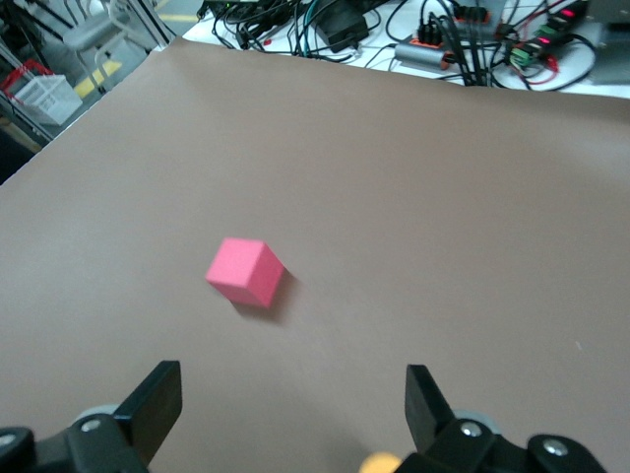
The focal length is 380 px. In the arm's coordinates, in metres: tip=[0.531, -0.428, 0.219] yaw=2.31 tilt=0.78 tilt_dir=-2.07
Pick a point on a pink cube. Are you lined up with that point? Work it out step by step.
Pink cube: at (246, 270)
Spot straight below the gripper: (389, 455)
Error right in the picture ≈ -0.127 m
Error up in the picture ≈ 0.185 m
Picture right, in the arm's axes = (cos(yaw), sin(yaw)) = (cos(2.31), sin(2.31)) = (-0.674, 0.739)
Picture up, in the arm's axes = (-sin(yaw), cos(yaw)) = (-0.739, -0.674)
Move = error right × picture right + error up × picture up = -0.127 × (-0.674, 0.739) + 0.185 × (-0.739, -0.674) = (-0.051, -0.219) m
Target = tip + move = (0.531, -0.428) + (-0.051, -0.219) = (0.480, -0.647) m
Distance to move = √((-0.051)² + (-0.219)²) = 0.225 m
Lined up (within 0.02 m)? 0.225 ≥ 0.02, so no
